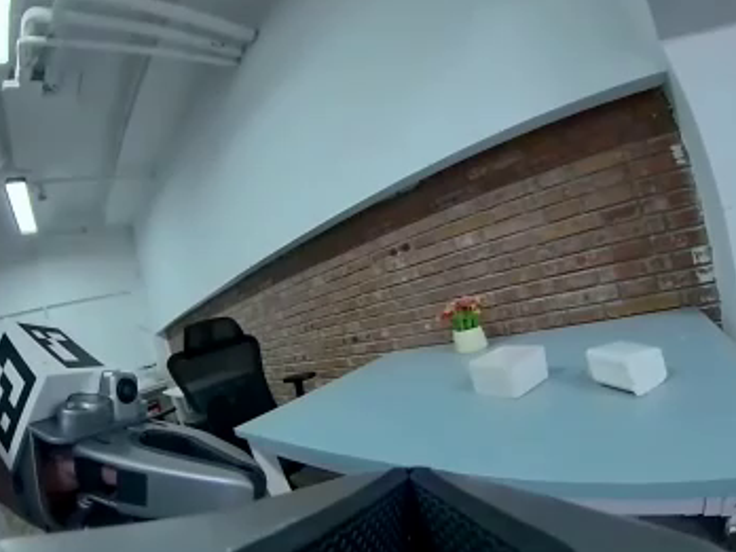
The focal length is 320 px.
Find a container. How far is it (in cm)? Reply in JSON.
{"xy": [506, 371], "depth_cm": 58.5}
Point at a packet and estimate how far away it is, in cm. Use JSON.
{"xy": [627, 366], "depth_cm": 44.4}
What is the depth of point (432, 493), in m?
0.09
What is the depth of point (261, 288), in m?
2.06
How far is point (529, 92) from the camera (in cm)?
80.2
